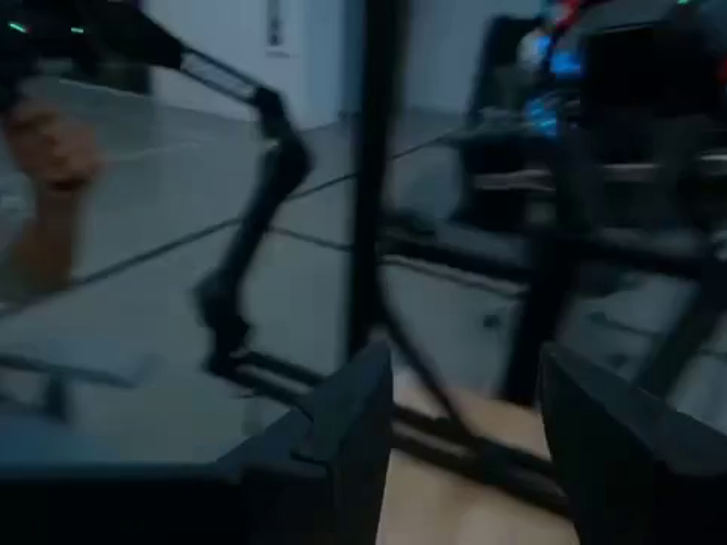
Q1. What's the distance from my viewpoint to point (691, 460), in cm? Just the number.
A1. 5.4

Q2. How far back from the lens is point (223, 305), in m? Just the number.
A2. 0.764

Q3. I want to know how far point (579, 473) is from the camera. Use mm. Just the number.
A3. 80

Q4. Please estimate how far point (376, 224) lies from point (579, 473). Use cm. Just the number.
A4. 48.2

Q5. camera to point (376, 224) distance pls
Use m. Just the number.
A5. 0.553

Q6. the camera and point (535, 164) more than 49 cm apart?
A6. nope

